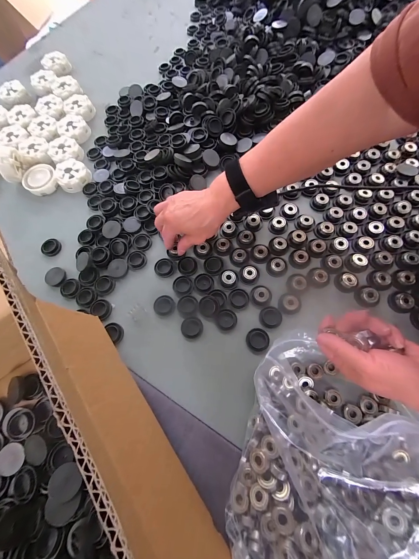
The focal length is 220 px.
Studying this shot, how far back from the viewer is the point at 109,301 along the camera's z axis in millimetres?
355

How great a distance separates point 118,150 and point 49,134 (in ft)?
0.537

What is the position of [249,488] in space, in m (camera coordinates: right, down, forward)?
(0.045, 0.230, 0.242)

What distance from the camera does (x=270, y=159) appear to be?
246 mm

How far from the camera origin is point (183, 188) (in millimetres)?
412

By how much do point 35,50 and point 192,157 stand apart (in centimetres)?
62.3

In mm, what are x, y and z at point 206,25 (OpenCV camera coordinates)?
(-8, -683, 590)

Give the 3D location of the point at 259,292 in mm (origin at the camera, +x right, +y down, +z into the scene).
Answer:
(76, 20, 331)

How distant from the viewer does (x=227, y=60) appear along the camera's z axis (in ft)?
1.558

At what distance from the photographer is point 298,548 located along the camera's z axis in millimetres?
203

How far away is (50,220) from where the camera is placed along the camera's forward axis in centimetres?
42.0

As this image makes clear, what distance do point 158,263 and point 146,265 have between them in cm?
2.4

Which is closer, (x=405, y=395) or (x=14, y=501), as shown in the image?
(x=405, y=395)

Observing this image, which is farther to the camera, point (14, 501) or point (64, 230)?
point (64, 230)

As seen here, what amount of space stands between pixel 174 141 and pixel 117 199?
6.05 inches

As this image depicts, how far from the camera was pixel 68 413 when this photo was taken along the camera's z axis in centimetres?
8.9

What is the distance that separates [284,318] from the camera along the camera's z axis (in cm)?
32.6

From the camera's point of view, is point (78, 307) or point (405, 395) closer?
point (405, 395)

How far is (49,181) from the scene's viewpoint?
42.8cm

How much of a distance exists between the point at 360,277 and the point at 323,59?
477 millimetres

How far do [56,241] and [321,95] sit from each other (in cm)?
44.2

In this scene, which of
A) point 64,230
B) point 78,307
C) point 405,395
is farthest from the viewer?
point 64,230

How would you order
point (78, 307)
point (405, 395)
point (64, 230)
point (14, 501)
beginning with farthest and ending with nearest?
point (64, 230)
point (78, 307)
point (14, 501)
point (405, 395)
